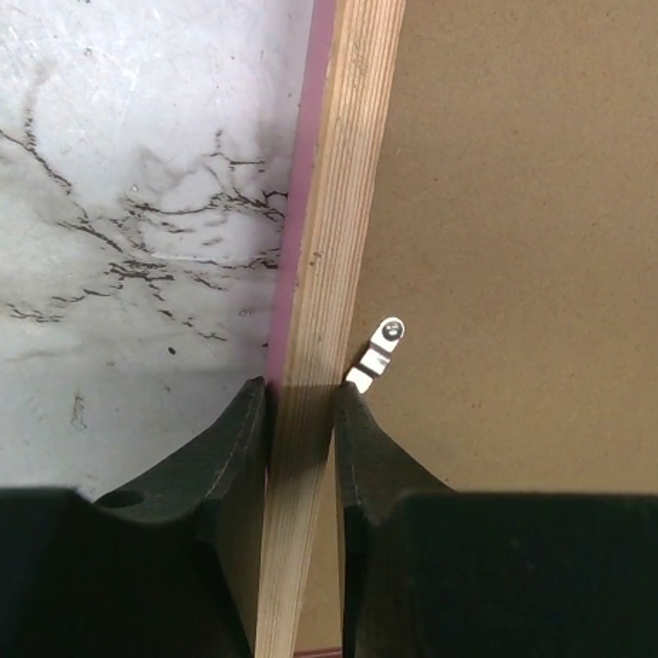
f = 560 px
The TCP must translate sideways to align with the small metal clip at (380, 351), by 2.1 cm to the right.
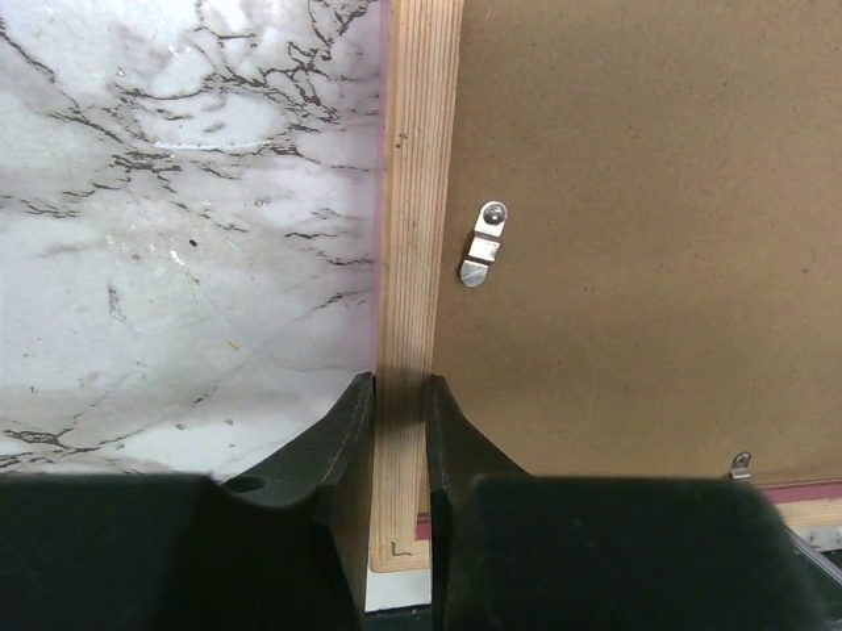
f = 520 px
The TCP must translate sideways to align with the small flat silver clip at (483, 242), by 2.2 cm to the right.
